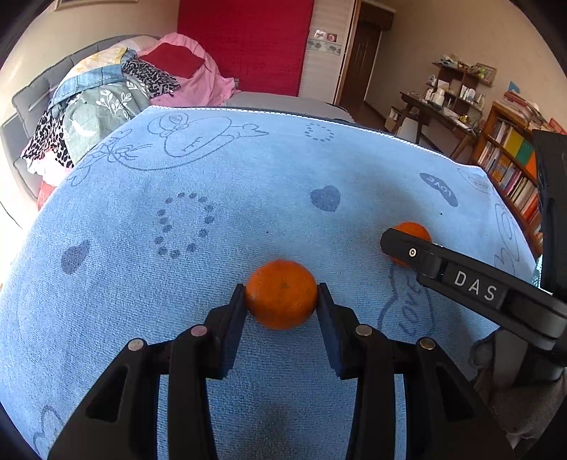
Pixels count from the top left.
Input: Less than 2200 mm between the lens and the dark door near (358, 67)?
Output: no
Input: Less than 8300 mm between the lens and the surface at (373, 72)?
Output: yes
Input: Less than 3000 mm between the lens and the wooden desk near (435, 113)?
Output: yes
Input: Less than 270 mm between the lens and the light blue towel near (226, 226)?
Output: yes
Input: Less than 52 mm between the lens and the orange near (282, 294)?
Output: no
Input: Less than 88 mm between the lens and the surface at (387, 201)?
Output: no
